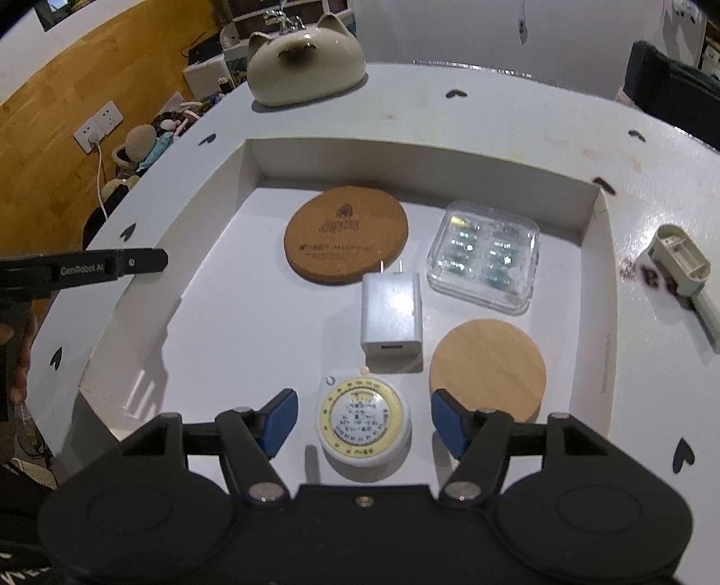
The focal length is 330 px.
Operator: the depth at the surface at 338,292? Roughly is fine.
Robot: 0.23 meters from the camera.
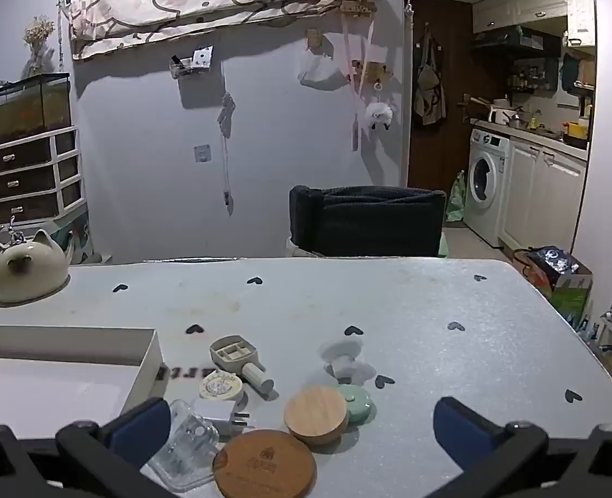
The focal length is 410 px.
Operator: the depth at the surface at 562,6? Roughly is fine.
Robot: 1.69 meters from the camera.
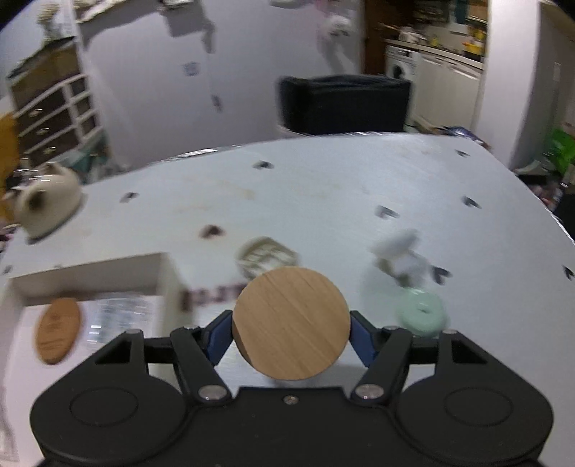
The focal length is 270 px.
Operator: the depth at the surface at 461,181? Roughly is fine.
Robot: 0.39 meters from the camera.
